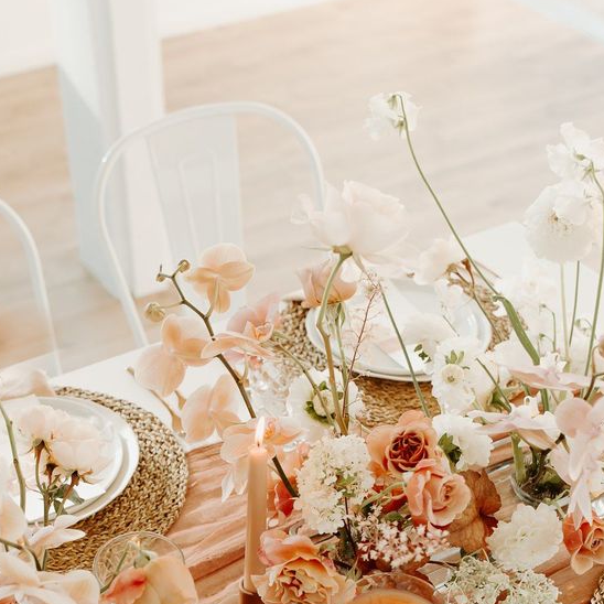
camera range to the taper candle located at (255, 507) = 151 cm
